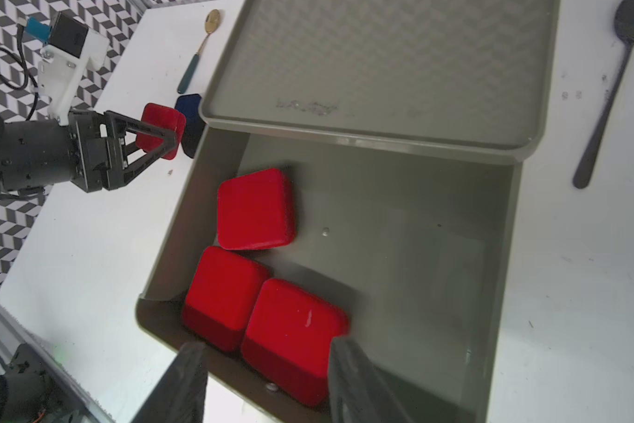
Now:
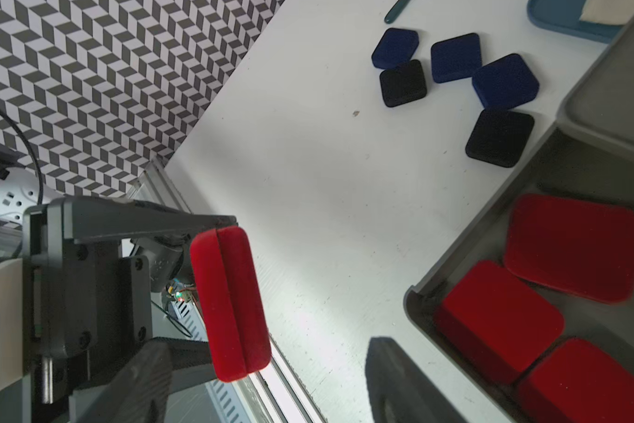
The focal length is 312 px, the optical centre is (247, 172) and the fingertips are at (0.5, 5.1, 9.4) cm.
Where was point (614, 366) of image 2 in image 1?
[291, 289]
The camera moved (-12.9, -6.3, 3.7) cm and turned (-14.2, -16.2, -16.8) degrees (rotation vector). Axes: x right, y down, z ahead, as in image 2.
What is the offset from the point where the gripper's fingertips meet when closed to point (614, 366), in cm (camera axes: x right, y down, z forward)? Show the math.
Same point in image 1: (291, 289)
Lens distortion: small
Without the rotation = (291, 289) rotated by (14.2, 16.2, 16.8) degrees = (354, 233)
Disparity in x = 354 − 614 = -260 px
Pixels from centre = 354 − 247 = 107 px
Depth = (focal length × move right − pixels from centre × move ahead) / disparity = (312 × (-12.9) − 107 × 3.7) / (-260) = (-4024.8 − 395.9) / (-260) = -4420.7 / (-260) = 17.0 cm
Right of the camera ≈ 20.2 cm
Down from the camera ≈ 10.0 cm
Offset = (right, down, depth) − fingertips = (20.2, 10.0, 17.0) − (0.5, 5.1, 9.4) = (19.7, 4.9, 7.6) cm
Between the fingers? no
